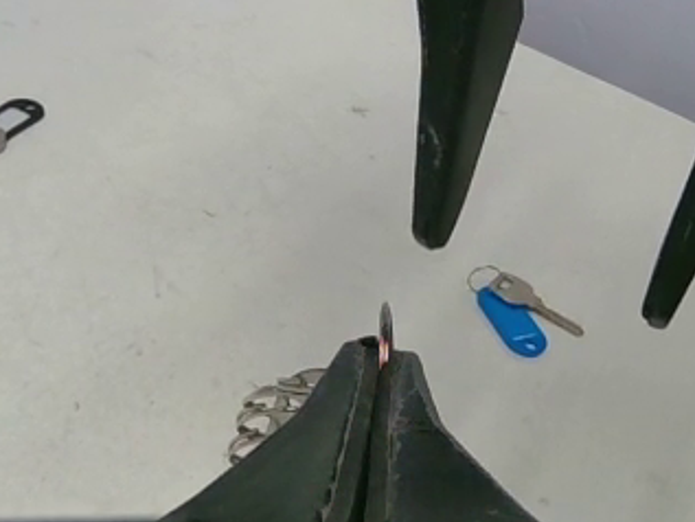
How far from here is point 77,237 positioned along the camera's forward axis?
1.407ft

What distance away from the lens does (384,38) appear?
2.088ft

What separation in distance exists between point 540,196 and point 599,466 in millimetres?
194

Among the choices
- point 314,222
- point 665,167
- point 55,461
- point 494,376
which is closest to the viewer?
point 55,461

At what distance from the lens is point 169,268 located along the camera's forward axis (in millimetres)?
422

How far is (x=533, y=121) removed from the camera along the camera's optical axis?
0.58 metres

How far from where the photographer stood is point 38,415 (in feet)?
1.14

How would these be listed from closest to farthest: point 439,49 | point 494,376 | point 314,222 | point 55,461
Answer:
point 439,49
point 55,461
point 494,376
point 314,222

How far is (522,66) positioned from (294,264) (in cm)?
29.4

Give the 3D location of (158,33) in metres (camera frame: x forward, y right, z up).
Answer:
(0.590, -0.126, 0.152)

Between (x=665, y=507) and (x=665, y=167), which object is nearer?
(x=665, y=507)

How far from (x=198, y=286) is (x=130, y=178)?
0.291 ft

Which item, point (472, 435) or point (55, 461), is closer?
point (55, 461)

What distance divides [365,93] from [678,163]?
216 millimetres

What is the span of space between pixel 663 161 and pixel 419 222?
440 millimetres

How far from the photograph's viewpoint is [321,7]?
658mm

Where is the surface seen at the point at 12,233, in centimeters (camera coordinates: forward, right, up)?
(42.3, -16.0, 1.3)

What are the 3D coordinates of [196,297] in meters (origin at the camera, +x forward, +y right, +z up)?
(0.410, -0.070, -0.017)

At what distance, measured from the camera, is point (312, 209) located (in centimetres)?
47.3

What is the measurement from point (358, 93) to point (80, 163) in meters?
0.19

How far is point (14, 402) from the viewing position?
352 millimetres

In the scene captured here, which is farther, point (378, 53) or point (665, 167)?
point (378, 53)

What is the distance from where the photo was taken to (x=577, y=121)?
586mm
